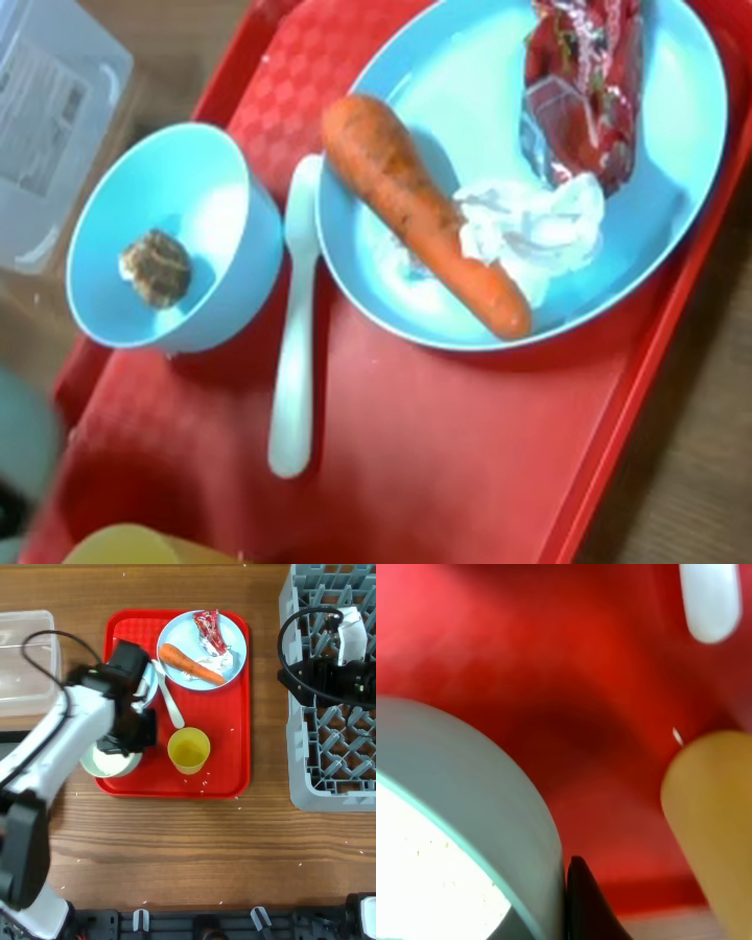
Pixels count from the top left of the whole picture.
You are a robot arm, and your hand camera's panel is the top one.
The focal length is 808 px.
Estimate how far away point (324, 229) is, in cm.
37.0
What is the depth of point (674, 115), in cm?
32.6
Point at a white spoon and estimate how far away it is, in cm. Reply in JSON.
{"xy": [289, 356], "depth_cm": 37.7}
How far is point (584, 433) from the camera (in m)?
0.310
